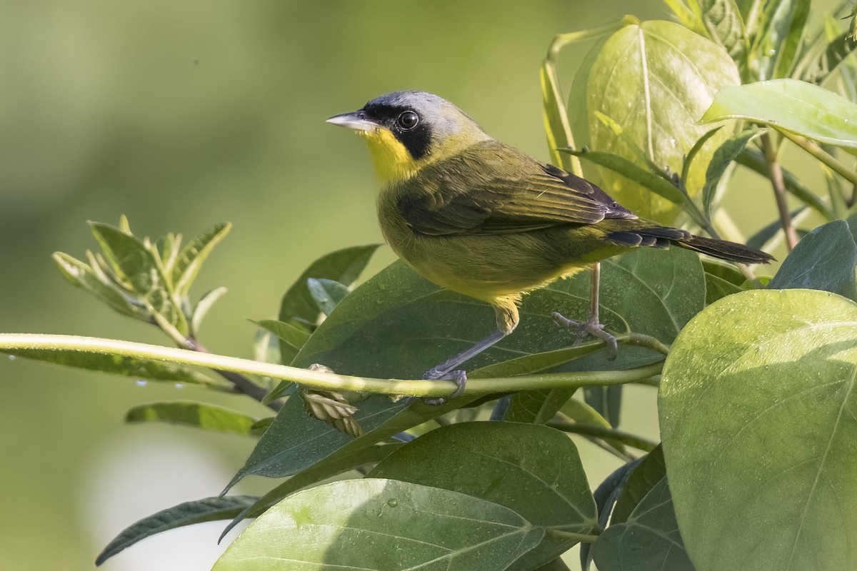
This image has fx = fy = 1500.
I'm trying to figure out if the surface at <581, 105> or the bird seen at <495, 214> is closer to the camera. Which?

the surface at <581, 105>

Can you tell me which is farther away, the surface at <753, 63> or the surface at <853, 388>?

the surface at <753, 63>

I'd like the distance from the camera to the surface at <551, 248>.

40.0 cm

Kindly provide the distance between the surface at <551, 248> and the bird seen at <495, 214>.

3.4 cm

